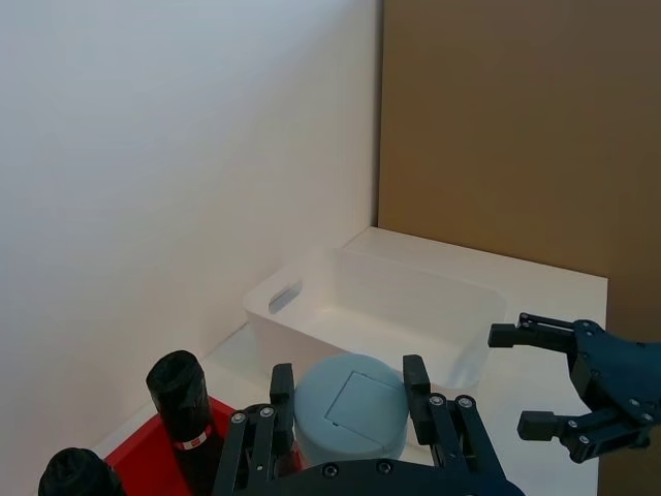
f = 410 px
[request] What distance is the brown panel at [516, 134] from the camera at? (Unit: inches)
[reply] 30.1in
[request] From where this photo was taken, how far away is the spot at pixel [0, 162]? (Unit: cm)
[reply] 33.7cm
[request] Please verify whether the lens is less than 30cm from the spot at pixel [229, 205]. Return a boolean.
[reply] false
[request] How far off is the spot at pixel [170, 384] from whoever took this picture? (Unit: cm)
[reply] 33.5cm
